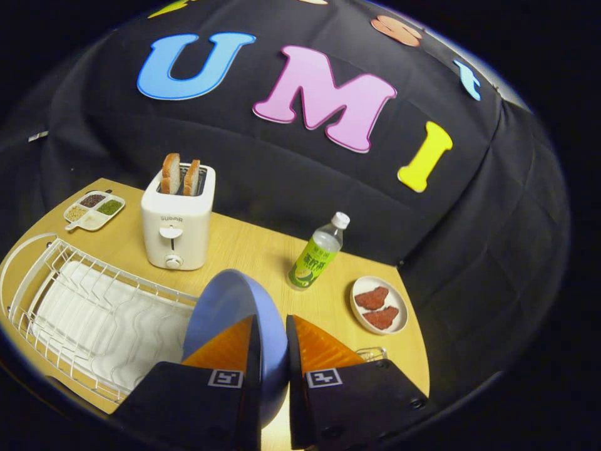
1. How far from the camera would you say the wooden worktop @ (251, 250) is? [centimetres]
The depth is 47.3 cm.
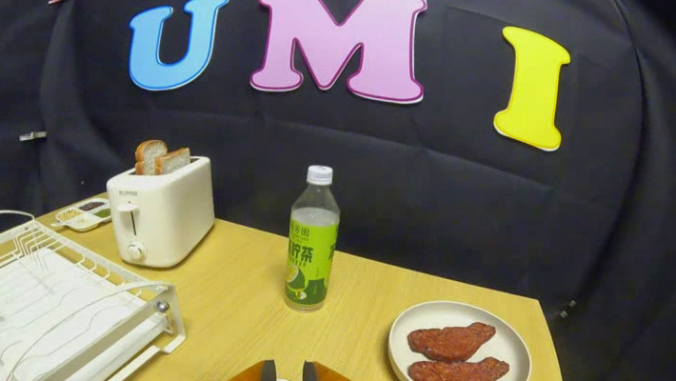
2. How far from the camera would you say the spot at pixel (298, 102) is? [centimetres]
The depth is 60.0 cm.
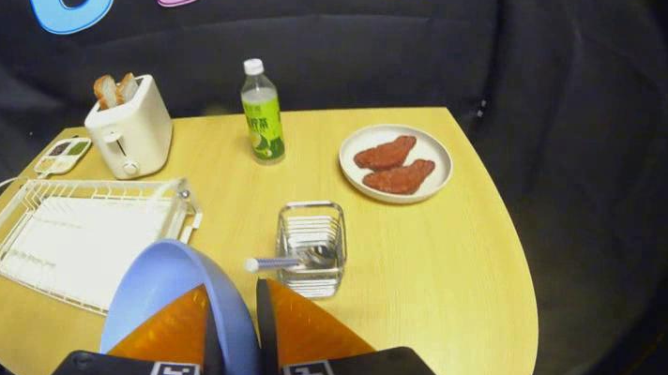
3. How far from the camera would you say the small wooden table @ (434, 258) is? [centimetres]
The depth is 40.5 cm.
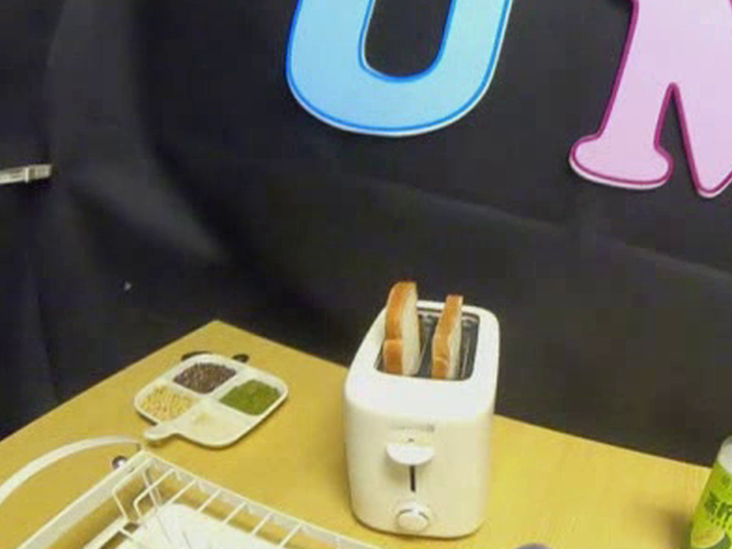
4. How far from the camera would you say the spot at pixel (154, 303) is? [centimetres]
The depth is 95.8 cm.
